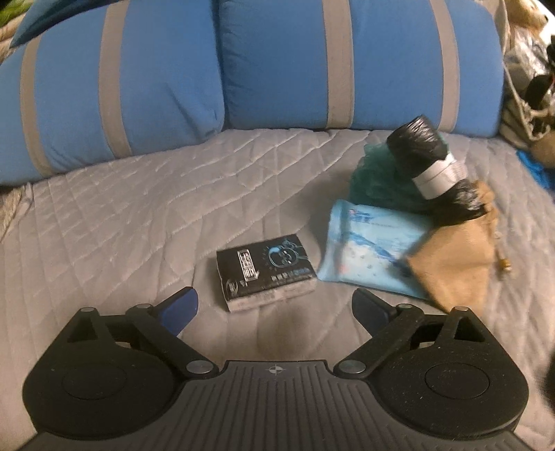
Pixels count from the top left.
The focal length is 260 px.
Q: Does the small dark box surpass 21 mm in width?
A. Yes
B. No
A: A. Yes
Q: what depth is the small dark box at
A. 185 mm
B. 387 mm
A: A. 185 mm
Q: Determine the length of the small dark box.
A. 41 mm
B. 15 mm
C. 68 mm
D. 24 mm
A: C. 68 mm
